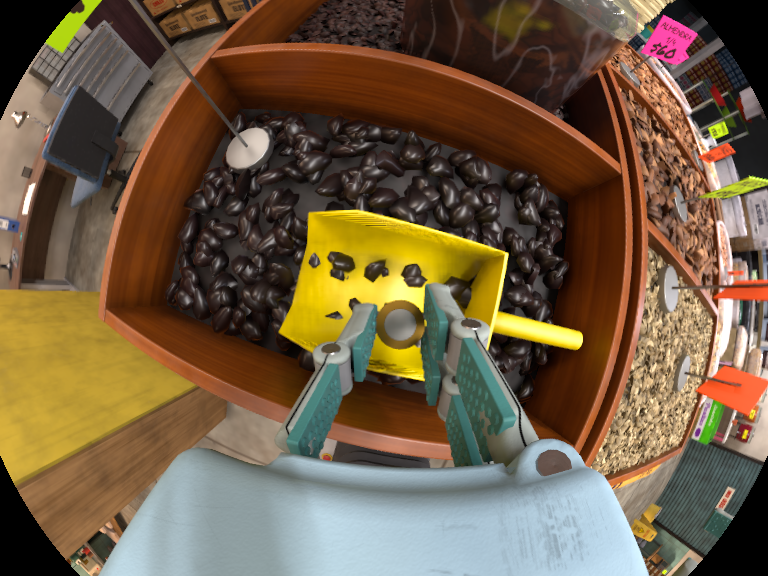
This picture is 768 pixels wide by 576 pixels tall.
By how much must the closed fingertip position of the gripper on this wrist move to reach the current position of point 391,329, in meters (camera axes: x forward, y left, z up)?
(0.011, 0.004, 0.001)

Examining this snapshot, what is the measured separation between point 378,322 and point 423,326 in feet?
0.08

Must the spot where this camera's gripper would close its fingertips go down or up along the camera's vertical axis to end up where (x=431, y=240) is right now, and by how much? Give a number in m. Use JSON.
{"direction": "up", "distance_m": 0.060}

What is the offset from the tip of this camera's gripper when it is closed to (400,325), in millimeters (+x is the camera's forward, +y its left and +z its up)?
(11, -1, 3)

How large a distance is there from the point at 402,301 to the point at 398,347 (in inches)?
1.02

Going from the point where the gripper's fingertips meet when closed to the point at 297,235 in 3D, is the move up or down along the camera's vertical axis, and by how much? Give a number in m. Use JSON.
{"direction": "up", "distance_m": 0.070}

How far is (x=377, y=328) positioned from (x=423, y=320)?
26 mm

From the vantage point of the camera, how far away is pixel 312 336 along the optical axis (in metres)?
0.19

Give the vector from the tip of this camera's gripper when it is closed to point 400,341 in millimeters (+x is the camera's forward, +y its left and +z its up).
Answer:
(10, -1, -6)

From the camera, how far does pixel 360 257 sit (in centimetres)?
21.3

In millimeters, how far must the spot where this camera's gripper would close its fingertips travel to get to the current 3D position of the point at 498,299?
82

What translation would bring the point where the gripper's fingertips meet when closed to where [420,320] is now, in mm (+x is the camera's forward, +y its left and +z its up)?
(11, -12, 6)

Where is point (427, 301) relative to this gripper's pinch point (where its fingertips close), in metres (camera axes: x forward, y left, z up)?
(-0.005, -0.013, 0.017)

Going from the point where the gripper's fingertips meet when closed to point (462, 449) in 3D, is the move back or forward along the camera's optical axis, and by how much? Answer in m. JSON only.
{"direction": "back", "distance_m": 0.060}

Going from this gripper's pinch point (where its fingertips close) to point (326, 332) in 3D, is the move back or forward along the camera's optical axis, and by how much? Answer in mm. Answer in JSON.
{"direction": "forward", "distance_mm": 70}

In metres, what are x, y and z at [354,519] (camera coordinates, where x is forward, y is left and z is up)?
(0.024, 0.004, -0.031)

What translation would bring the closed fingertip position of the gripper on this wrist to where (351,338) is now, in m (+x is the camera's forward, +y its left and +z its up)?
(-0.023, 0.022, 0.002)

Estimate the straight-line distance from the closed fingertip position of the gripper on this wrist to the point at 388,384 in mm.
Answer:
106

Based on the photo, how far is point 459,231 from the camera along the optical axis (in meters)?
0.23

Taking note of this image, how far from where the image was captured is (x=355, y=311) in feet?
0.44
